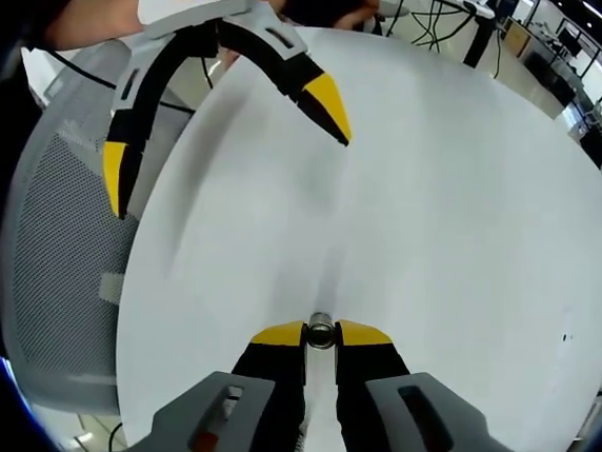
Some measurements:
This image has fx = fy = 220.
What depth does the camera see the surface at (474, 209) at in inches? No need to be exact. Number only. 7
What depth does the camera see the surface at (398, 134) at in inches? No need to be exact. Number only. 8
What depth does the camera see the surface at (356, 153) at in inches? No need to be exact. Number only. 8
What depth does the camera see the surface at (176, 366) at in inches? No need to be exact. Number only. 6
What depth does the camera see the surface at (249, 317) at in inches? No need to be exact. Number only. 6
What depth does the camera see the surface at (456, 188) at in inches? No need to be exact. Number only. 7
